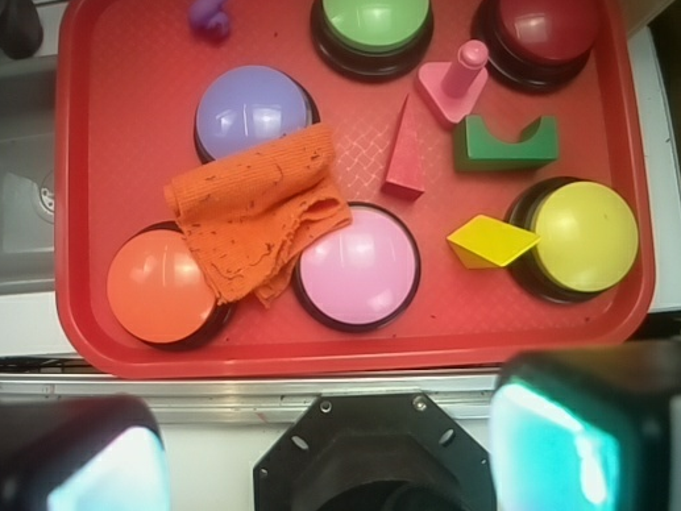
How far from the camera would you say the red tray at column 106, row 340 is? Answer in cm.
28.8 cm.
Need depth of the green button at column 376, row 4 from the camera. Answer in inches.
11.2 in.
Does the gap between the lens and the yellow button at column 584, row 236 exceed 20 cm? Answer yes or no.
Yes.
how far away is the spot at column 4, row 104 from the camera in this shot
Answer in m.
0.306 m.
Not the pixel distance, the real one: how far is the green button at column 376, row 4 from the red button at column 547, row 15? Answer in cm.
11.6 cm.
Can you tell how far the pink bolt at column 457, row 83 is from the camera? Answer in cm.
28.6 cm.
